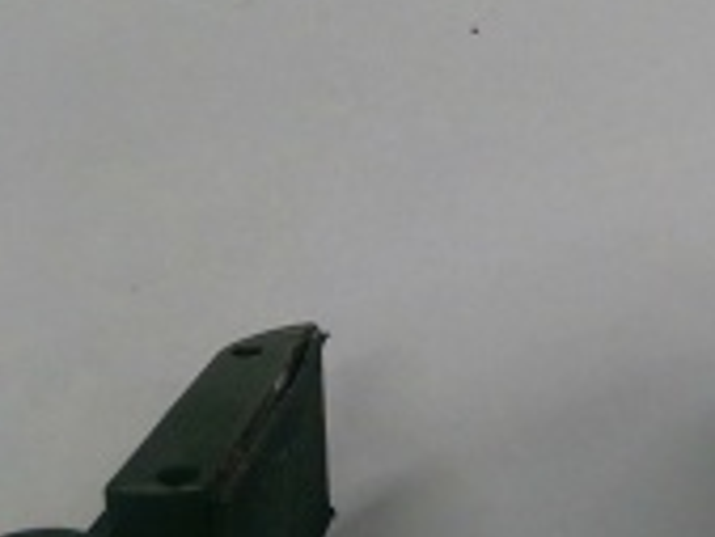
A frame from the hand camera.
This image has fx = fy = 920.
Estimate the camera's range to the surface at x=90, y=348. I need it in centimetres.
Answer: 13.1
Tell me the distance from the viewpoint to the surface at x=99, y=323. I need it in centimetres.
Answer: 13.3
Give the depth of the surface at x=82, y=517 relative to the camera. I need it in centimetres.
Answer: 11.5
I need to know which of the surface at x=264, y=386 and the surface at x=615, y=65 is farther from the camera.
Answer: surface at x=615, y=65
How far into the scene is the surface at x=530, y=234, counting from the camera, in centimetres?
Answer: 13.0
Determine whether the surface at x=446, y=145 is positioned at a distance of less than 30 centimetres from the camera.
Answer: yes
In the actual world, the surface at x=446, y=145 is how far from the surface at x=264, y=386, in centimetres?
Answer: 6.9
